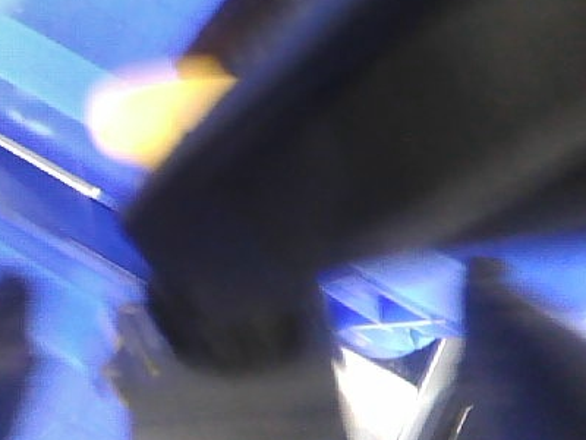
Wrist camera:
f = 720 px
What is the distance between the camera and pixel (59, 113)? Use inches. 7.0 inches
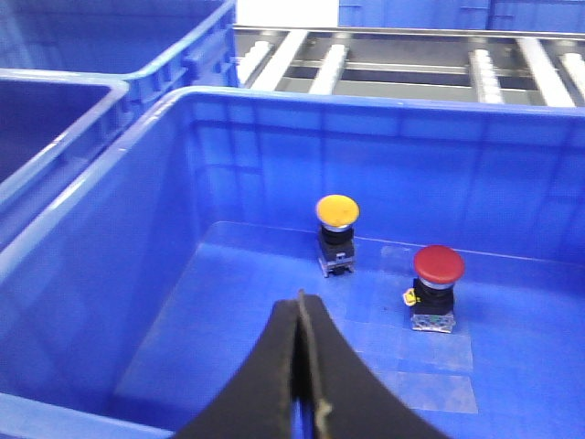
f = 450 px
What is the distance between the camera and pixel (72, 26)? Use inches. 30.4 inches
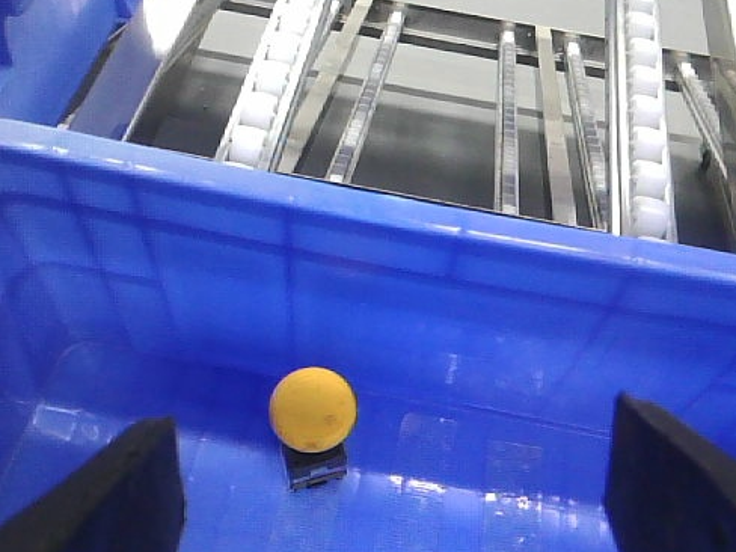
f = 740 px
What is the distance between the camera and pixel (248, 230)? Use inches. 12.2 inches
